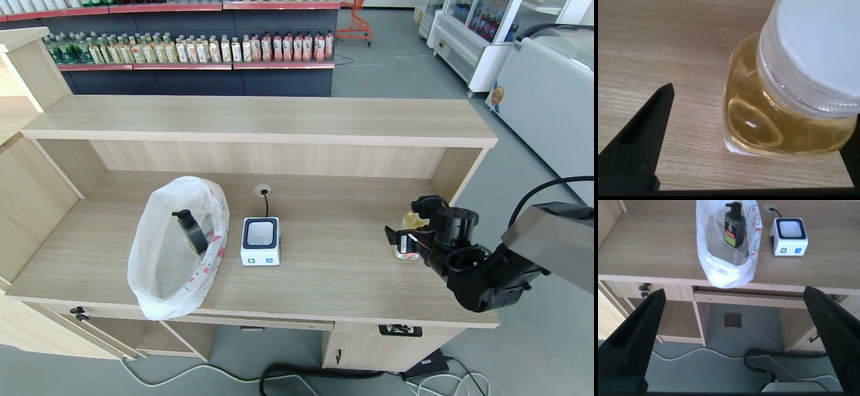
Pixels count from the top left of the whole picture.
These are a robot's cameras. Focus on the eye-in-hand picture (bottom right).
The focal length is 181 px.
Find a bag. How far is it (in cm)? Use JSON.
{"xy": [725, 265], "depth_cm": 41.9}
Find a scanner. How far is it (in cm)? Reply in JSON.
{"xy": [789, 235], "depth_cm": 52.0}
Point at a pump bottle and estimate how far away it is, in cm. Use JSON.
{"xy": [735, 227], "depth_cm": 50.8}
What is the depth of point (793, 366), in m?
1.059
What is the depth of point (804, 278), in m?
0.503
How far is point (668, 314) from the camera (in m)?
1.081
